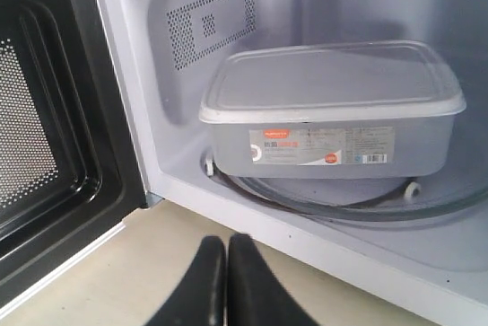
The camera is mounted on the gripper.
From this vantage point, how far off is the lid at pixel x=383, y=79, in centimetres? 33.4 centimetres
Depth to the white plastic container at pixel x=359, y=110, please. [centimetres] 30.4 centimetres
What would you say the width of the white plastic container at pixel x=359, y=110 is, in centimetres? 18.0 centimetres
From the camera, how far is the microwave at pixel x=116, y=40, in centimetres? 32.2 centimetres
